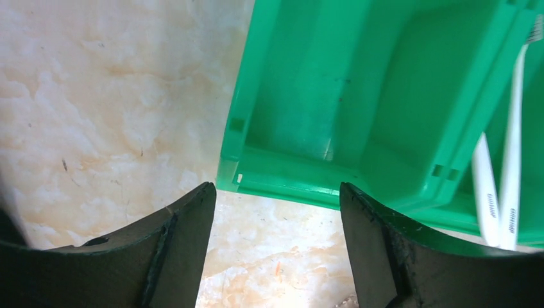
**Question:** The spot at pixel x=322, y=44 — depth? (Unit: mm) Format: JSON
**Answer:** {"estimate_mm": 198}

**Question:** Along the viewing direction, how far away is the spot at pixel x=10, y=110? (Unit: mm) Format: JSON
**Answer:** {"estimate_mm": 188}

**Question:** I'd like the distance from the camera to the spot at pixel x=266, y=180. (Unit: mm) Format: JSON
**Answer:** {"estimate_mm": 178}

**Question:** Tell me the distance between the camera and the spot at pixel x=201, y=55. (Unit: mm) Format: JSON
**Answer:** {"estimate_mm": 191}

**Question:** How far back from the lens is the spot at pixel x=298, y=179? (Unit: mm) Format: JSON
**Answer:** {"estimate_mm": 186}

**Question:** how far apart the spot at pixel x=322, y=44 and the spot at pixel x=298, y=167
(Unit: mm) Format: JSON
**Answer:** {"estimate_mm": 90}

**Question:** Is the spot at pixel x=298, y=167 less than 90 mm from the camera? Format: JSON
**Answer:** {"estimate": false}

